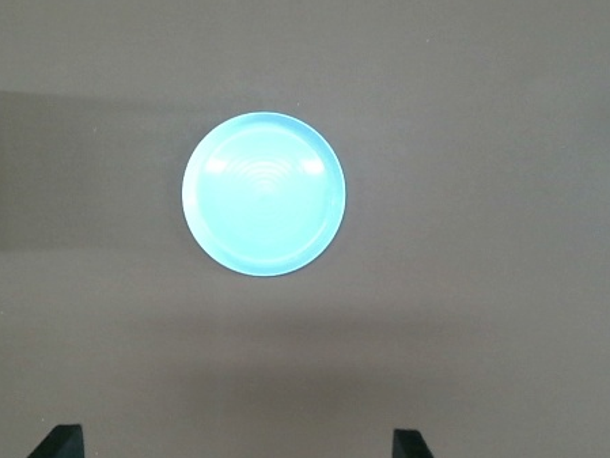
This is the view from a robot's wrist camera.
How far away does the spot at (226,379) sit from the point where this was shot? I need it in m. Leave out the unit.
0.612

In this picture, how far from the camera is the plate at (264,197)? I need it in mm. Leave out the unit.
608

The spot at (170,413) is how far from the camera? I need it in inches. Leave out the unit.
24.0

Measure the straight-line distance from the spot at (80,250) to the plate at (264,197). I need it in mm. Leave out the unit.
224

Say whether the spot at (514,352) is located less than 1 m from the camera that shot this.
yes

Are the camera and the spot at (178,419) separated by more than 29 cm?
yes

